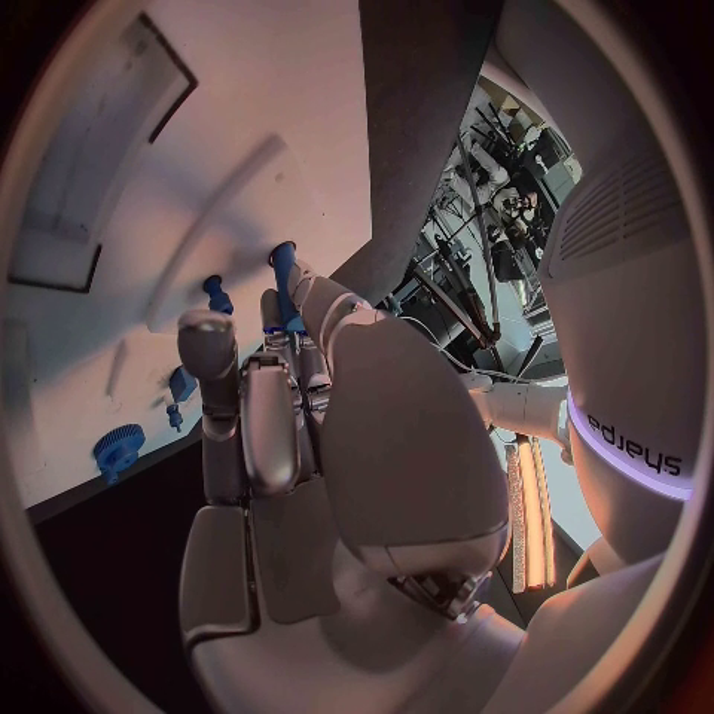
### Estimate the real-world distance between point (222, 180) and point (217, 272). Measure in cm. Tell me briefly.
The straight-line distance between point (222, 180) and point (217, 272) is 4.8 cm.

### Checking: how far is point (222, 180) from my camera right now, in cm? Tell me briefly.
The range from the camera to point (222, 180) is 6.4 cm.

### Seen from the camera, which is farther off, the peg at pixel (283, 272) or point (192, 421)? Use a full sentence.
Comparing how far the peg at pixel (283, 272) and point (192, 421) are from the camera, the farther is point (192, 421).

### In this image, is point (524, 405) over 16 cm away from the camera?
yes

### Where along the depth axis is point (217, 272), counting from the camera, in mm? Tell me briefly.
Point (217, 272) sits 100 mm from the camera.

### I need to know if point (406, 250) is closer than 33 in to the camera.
yes

